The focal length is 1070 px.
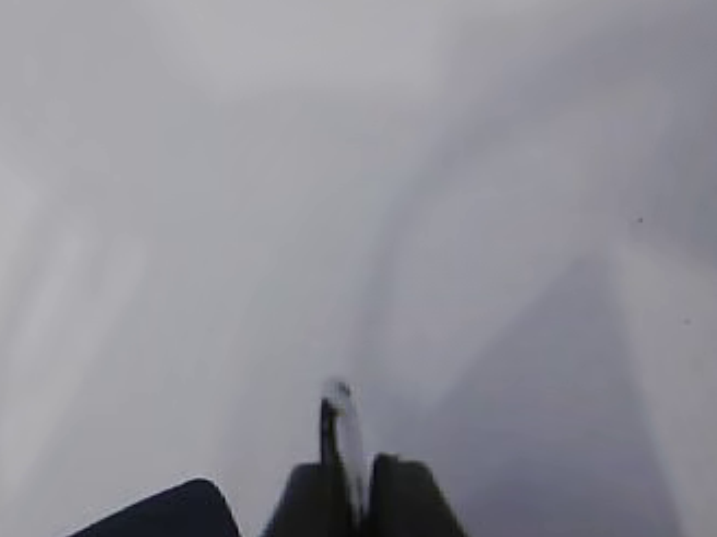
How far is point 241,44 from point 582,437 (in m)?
0.186

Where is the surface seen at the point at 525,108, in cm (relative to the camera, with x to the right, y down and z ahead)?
(4.7, -4.5, 30.0)

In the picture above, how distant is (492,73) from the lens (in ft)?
1.018

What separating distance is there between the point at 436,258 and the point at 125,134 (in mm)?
145

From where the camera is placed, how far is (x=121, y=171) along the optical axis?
0.385m

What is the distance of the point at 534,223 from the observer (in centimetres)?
28.8

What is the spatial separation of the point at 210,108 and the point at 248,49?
0.024 m

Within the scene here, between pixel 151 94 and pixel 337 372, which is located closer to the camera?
pixel 337 372

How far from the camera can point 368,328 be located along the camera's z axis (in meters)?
0.307

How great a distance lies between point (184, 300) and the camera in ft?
1.147

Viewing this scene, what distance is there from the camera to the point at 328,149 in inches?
13.18

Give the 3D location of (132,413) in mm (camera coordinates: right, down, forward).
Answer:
(-73, 47, 348)

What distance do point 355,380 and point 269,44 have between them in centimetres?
12.5

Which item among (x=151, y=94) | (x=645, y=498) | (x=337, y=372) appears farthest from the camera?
(x=151, y=94)

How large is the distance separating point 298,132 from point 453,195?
6.5cm

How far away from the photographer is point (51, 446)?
0.363 metres

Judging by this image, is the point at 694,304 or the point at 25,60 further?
the point at 25,60

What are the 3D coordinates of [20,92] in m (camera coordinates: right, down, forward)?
(-0.134, -0.070, 0.431)

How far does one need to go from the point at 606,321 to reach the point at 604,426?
27mm

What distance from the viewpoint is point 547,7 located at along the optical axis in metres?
0.307

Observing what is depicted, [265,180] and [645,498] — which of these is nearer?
[645,498]

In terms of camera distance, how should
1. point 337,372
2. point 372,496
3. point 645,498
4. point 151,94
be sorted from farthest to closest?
point 151,94 → point 337,372 → point 645,498 → point 372,496

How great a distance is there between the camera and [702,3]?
282 millimetres
